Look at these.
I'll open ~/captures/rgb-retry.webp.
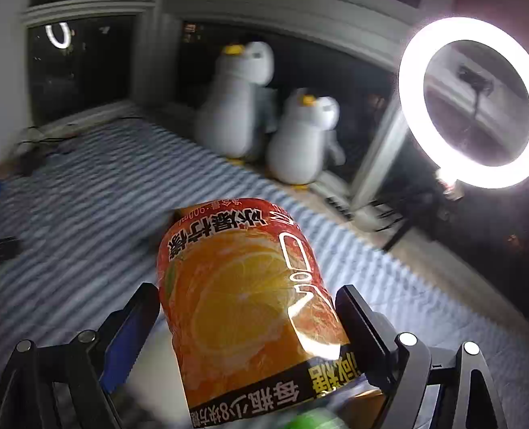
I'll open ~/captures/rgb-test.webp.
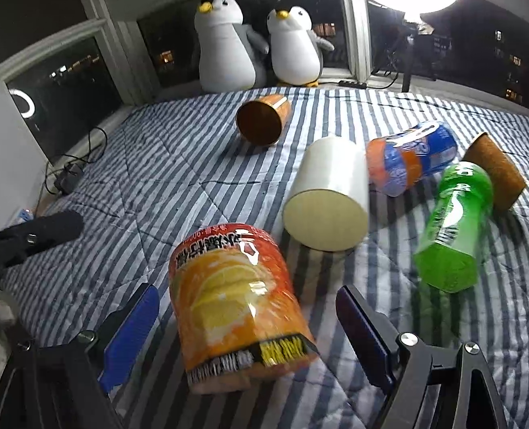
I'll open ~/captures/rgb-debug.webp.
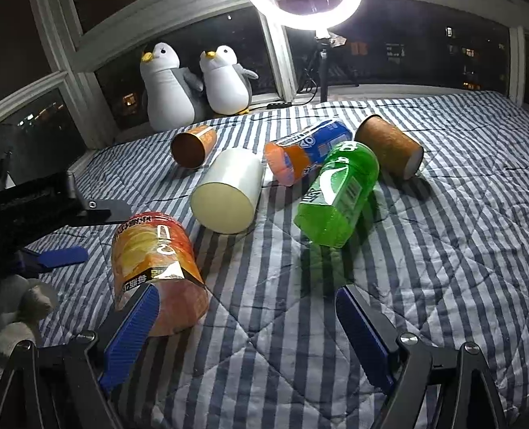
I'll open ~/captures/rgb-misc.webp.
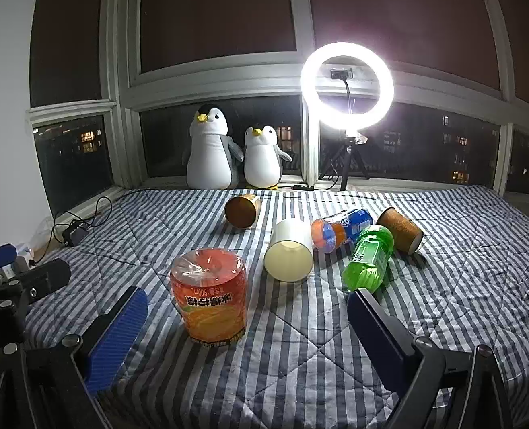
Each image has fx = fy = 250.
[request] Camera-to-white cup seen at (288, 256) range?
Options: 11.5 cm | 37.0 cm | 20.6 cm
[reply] 37.0 cm
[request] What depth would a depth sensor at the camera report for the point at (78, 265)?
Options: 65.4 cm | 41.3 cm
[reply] 41.3 cm
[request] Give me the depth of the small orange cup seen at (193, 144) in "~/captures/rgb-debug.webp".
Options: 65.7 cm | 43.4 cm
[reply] 43.4 cm
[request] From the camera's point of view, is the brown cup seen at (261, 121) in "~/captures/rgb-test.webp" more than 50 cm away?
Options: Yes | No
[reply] No
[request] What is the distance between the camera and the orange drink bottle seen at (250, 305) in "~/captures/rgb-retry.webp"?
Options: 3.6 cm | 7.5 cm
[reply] 7.5 cm
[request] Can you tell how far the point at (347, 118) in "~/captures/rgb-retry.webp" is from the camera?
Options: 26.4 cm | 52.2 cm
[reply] 52.2 cm
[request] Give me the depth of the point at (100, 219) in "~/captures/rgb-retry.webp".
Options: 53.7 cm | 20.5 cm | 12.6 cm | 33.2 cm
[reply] 33.2 cm
